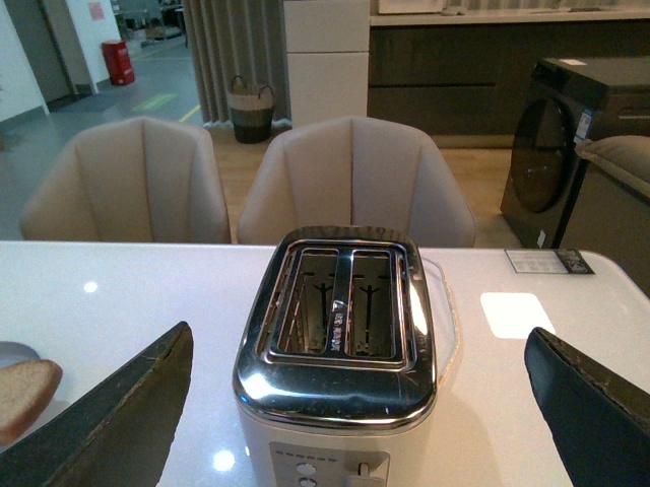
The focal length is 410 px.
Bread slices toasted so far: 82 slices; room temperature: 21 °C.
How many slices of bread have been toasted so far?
82 slices

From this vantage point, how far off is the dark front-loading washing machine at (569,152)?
1.69 metres

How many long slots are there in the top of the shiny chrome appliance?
There are two slots.

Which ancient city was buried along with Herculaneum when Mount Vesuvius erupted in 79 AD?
The city of Pompeii was buried by the eruption.

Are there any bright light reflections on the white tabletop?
Yes, several bright spots

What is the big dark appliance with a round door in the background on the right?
A washing machine

